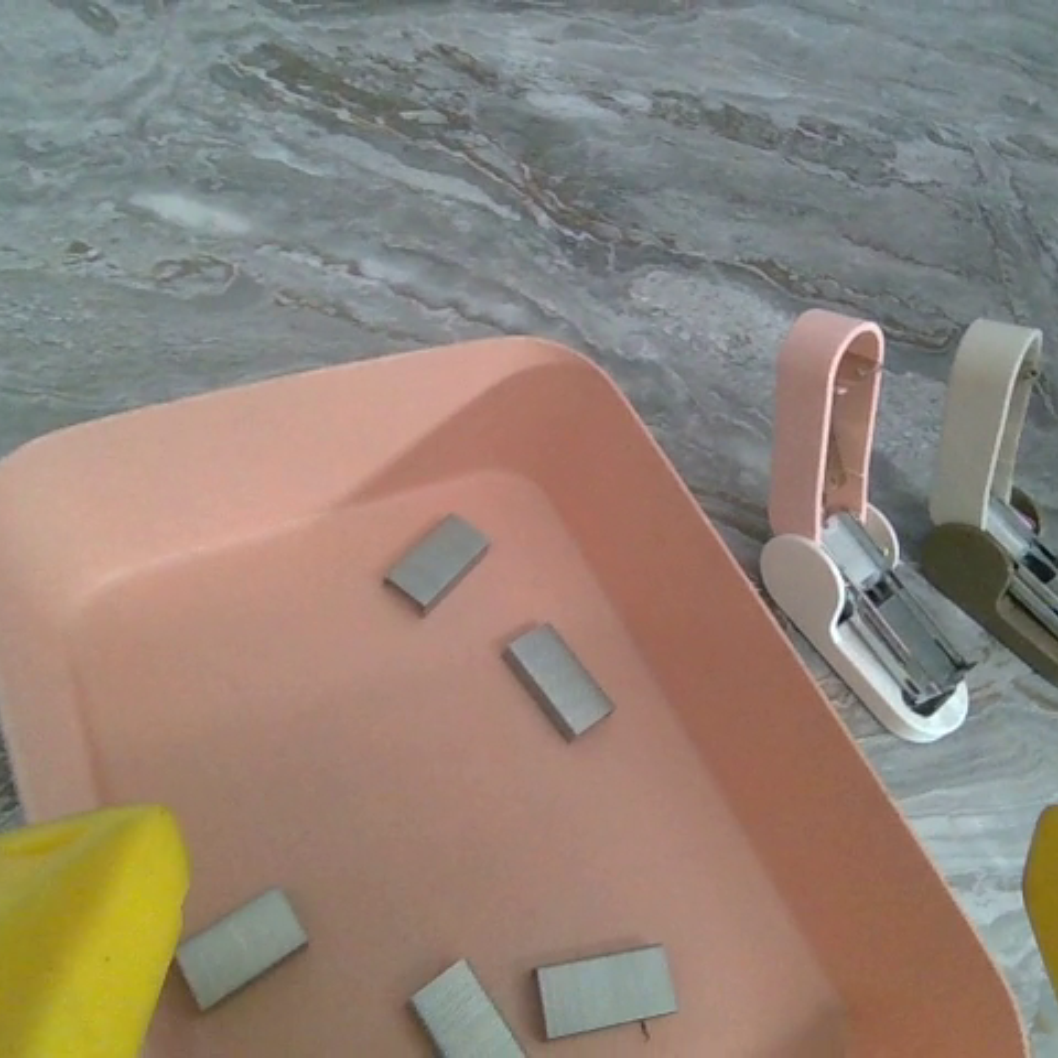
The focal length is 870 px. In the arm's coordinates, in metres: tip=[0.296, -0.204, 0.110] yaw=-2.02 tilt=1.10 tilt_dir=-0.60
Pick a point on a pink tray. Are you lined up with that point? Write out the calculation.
Pink tray: at (201, 651)
Spot straight below the gripper: (473, 981)
Gap right in the picture ≈ -0.064 m
Gap up in the picture ≈ 0.060 m
Picture right, in the arm's axes = (cos(yaw), sin(yaw)) = (cos(-2.02), sin(-2.02)) = (-0.434, -0.901)
Picture up, in the arm's axes = (-sin(yaw), cos(yaw)) = (0.901, -0.434)
Move = gap right * picture right + gap up * picture up = -0.064 * (-0.434, -0.901) + 0.060 * (0.901, -0.434) = (0.082, 0.032) m
Goal = tip + move = (0.296, -0.204) + (0.082, 0.032) = (0.378, -0.172) m
Distance to move = sqrt(0.082^2 + 0.032^2) = 0.088 m
Lined up (within 0.02 m)? 0.088 >= 0.02, so no
